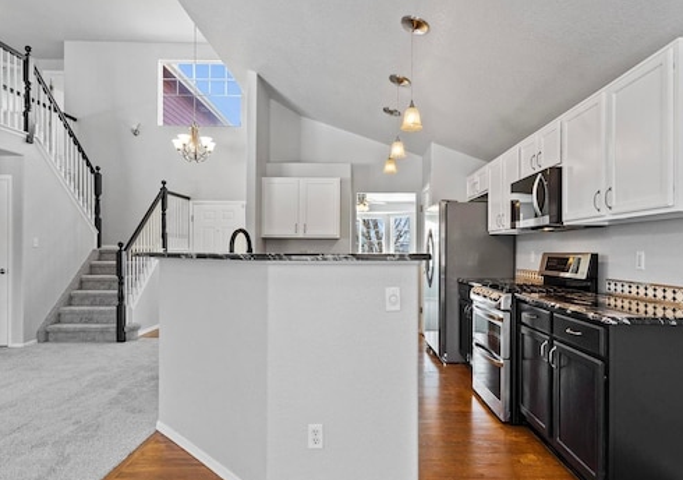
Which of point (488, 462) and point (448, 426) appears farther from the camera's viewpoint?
point (448, 426)

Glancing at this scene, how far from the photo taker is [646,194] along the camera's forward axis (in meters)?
2.46

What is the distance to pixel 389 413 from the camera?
238 cm

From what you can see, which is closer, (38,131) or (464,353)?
(464,353)

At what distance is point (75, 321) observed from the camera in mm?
6934

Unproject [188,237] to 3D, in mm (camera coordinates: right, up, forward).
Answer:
(-2651, 25, 8783)

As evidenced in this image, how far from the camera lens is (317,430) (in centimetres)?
239

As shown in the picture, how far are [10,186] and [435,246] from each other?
212 inches

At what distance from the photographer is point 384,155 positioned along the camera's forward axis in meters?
7.95

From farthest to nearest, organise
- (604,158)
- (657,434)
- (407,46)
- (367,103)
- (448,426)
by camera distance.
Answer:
1. (367,103)
2. (407,46)
3. (448,426)
4. (604,158)
5. (657,434)

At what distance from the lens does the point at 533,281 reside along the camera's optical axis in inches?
194

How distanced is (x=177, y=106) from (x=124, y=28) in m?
1.41

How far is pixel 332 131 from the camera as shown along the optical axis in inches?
314

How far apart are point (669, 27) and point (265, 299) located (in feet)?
8.32

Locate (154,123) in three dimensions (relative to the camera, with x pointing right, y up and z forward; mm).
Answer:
(-3274, 2024, 8962)

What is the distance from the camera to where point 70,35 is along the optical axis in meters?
8.78

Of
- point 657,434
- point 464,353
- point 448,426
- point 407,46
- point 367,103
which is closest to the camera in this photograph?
point 657,434

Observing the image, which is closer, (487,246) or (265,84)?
(487,246)

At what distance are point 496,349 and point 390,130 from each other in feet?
13.4

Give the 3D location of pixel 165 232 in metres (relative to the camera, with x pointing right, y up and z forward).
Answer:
(-2.76, 0.11, 7.94)

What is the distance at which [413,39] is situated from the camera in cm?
421

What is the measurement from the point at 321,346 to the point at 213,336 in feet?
2.56

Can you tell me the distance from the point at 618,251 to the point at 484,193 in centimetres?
227
